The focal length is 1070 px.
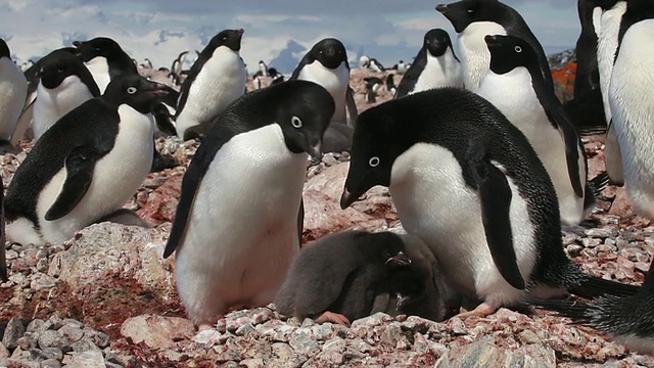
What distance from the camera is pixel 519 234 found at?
4.60 meters

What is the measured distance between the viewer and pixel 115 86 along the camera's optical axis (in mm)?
7707

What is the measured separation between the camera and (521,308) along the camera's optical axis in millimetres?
4691

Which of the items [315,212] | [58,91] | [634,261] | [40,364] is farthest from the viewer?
[58,91]

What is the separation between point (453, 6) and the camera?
948 centimetres

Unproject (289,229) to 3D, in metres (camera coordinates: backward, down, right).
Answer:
(-5.20, 0.22, -0.18)

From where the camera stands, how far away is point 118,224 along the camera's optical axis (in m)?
6.63

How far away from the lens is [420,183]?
15.3 ft

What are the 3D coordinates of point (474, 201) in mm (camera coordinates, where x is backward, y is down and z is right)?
(-4566, 76, 632)

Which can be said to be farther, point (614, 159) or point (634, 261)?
point (614, 159)

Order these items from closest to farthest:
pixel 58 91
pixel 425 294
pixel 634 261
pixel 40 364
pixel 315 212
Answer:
pixel 40 364
pixel 425 294
pixel 634 261
pixel 315 212
pixel 58 91

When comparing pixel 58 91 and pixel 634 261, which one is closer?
pixel 634 261

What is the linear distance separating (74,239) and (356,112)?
6.58 meters

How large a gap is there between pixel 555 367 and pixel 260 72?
35.6 m

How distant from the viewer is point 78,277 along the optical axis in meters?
6.27

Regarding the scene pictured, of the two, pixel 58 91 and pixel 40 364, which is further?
pixel 58 91

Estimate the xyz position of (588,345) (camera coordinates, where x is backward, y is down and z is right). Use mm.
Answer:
(-4359, 657, 1066)

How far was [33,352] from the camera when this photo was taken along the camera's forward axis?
3924 millimetres

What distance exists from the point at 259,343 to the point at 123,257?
2212 mm

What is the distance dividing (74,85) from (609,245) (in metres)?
5.97

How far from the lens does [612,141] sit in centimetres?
766

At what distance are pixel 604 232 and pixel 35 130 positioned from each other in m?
6.33

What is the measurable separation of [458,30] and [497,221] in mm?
5385
